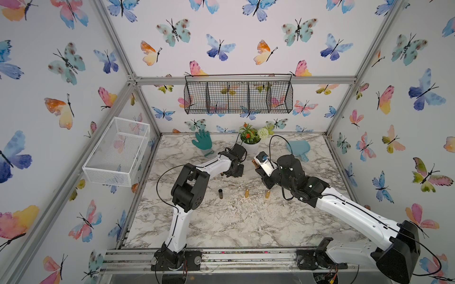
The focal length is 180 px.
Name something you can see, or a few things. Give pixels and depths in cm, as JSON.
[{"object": "green rubber glove", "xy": [204, 143], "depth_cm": 118.4}, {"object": "black lipstick", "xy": [221, 195], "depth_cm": 91.3}, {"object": "aluminium base rail", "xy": [252, 259], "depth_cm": 76.7}, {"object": "white potted artificial plant", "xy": [246, 131], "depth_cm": 100.7}]
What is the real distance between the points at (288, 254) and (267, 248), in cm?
8.9
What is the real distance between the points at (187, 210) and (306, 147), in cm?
87.9
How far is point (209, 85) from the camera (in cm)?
96.0
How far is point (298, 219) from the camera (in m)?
0.87
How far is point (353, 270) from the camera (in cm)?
73.3
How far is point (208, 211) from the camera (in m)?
0.89
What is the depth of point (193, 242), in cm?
80.6
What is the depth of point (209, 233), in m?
0.83
